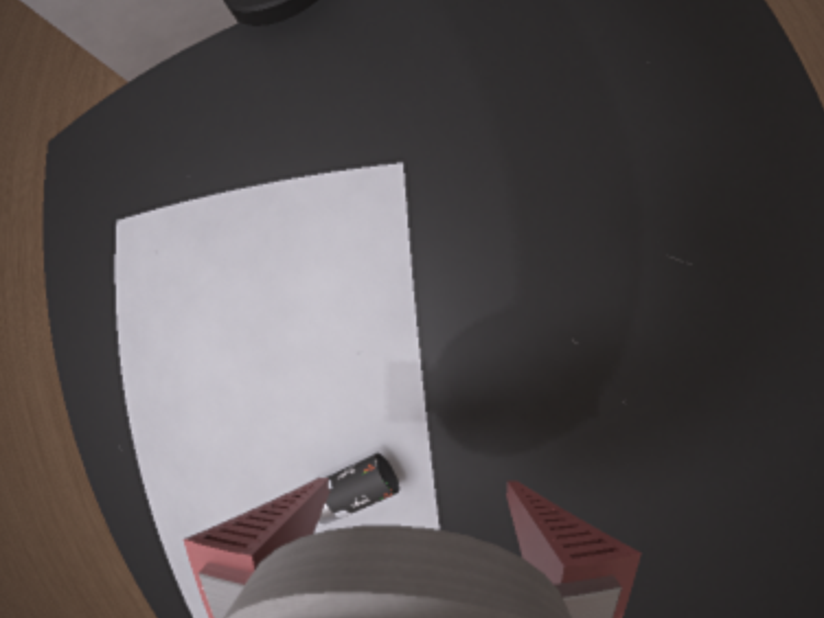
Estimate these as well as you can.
The separation between the fingertips and the battery measures 7.2 centimeters.
Relative to where the gripper currently aims, pixel [104, 338] lies 24.5 centimeters to the left and 4.3 centimeters up.
For alignment with pixel [765, 516], the direction of travel is right.
In the gripper's forward direction, the gap from the tips to pixel [104, 338] measures 9.1 centimeters.
Pixel [765, 516] is at a depth of 22.1 centimeters.
